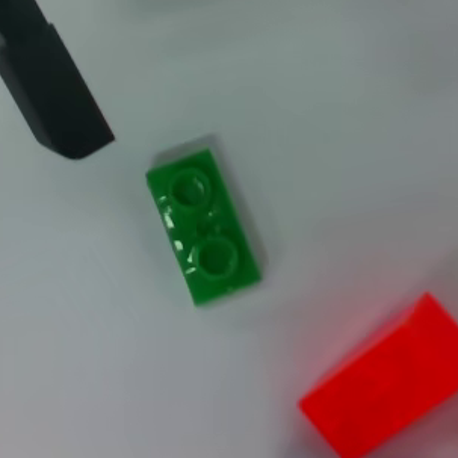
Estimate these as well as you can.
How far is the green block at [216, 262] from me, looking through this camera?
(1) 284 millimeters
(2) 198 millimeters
(2)
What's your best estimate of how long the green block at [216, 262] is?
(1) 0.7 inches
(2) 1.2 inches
(2)
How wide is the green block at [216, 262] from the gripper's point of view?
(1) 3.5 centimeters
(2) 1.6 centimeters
(2)
